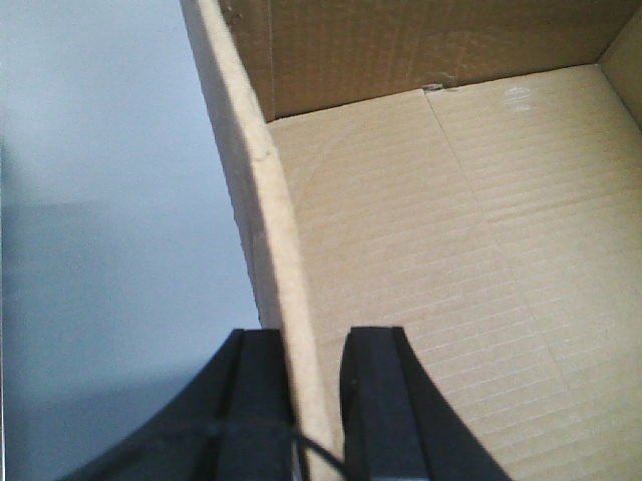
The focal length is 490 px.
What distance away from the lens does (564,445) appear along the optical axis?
0.859ft

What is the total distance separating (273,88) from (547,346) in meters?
0.22

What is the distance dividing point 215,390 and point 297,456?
0.060 feet

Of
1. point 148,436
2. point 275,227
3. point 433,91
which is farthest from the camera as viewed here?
point 433,91

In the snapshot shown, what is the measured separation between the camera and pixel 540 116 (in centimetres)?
35.8

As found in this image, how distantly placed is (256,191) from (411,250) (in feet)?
0.72

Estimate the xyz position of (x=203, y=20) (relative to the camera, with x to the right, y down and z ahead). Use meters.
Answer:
(-0.026, -0.049, 0.124)

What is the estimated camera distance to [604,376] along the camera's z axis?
0.28m

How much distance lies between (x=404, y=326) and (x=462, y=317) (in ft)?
0.12

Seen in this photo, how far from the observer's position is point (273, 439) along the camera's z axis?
7.7 cm

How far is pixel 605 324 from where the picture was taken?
0.29 meters

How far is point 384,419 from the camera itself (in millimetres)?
80

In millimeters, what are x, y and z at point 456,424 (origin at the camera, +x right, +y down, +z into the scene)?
(24, 33, 81)

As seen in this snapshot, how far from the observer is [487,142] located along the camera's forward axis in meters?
0.34

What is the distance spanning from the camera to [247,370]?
0.307 ft

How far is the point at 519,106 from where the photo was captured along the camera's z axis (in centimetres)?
35.8

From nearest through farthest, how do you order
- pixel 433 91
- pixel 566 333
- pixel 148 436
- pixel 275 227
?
pixel 148 436 → pixel 275 227 → pixel 566 333 → pixel 433 91

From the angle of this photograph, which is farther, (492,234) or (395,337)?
(492,234)

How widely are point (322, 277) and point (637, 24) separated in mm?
279

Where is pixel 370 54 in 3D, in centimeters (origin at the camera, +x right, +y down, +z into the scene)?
(3.9, -10.3, 31.2)

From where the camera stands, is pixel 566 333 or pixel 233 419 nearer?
pixel 233 419

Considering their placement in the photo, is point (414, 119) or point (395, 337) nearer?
point (395, 337)

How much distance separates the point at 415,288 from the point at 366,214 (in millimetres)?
55
